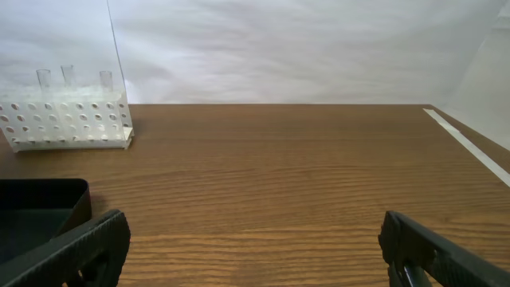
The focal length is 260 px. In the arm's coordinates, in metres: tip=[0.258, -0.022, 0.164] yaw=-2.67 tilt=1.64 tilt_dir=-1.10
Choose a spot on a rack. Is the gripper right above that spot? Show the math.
Rack: pixel (68, 123)
Going straight down, the gripper lands: below the picture
Gap right in the picture ≈ -0.315 m
Gap up in the picture ≈ 0.287 m
Picture right, in the arm's axes = (cos(yaw), sin(yaw)) = (cos(-2.67), sin(-2.67)) = (-0.891, -0.454)
Picture up, in the arm's axes = (-sin(yaw), cos(yaw)) = (0.454, -0.891)
Move = gap right · picture right + gap up · picture up = -0.315 · (-0.891, -0.454) + 0.287 · (0.454, -0.891) = (0.411, -0.113) m
Target = tip + move = (0.258, -0.022) + (0.411, -0.113) = (0.669, -0.135) m
Length of the move = √(0.411² + (-0.113)²) = 0.426 m
Lined up (within 0.02 m)? 0.426 ≥ 0.02, so no
